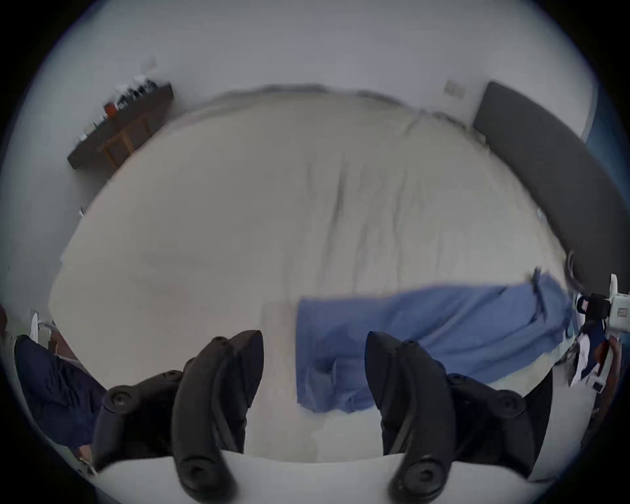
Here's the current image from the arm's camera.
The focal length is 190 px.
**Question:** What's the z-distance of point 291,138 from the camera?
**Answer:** 46.6 cm

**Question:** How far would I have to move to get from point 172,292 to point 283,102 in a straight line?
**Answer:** 95.6 cm

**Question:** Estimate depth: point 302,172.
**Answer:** 37.3 cm

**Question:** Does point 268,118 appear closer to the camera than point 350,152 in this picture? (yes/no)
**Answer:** no

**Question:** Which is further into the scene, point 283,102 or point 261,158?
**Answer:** point 283,102

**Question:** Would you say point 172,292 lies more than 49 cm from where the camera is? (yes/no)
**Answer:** no

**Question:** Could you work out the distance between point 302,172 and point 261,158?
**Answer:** 12.1 cm

